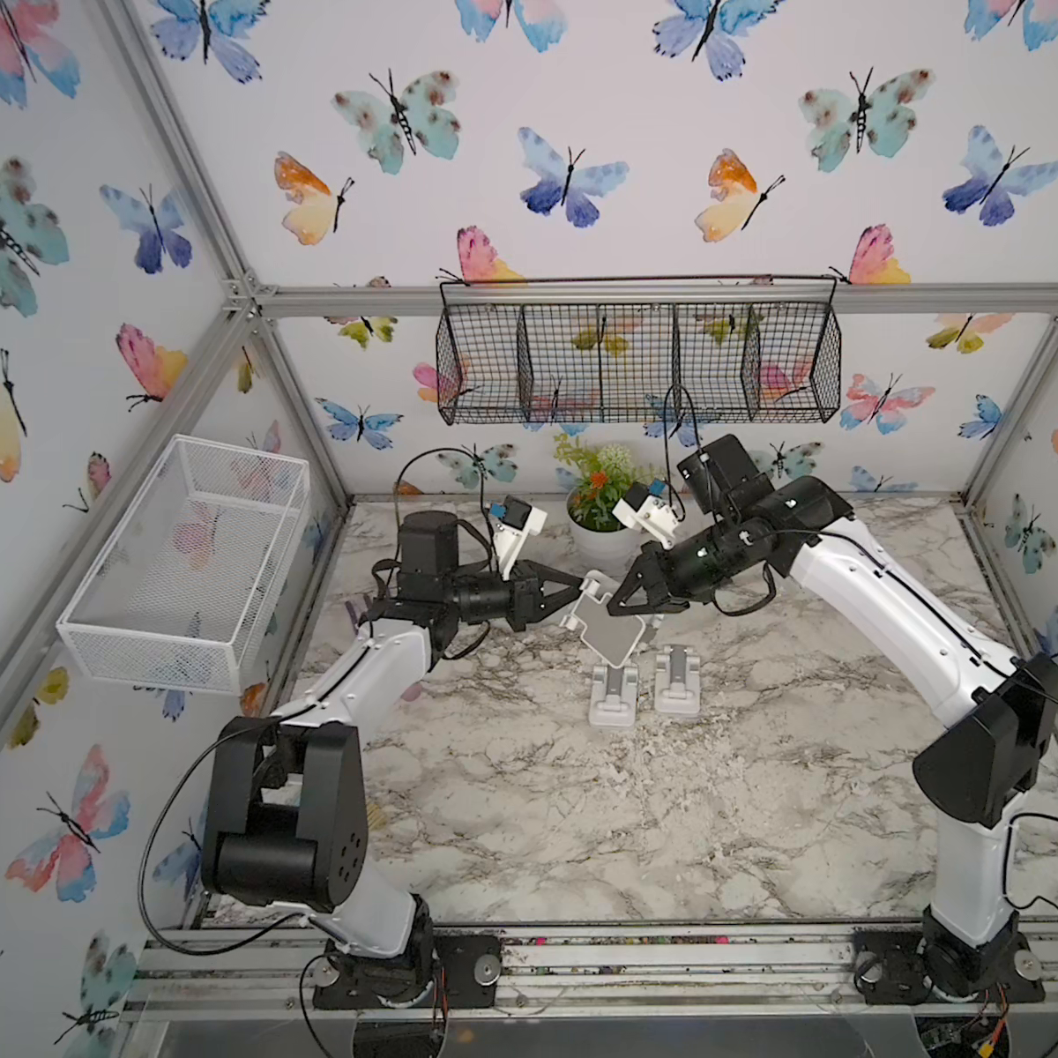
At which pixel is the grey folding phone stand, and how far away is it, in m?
(678, 672), 0.980 m
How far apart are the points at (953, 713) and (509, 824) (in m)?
0.590
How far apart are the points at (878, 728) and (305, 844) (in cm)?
76.6
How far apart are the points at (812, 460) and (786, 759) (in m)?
0.558
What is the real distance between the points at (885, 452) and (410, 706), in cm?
90.4
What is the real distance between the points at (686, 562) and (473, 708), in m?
0.459
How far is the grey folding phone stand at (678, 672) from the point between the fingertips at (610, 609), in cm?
27.0
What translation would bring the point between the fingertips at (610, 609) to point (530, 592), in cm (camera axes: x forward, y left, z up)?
-0.3, 9.0, 2.0
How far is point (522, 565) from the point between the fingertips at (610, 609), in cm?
12.0
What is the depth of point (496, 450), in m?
1.199
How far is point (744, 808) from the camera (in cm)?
87.7
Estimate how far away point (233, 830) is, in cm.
45.4
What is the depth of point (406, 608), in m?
0.668
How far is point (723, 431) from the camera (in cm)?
117.3
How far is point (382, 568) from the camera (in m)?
0.703
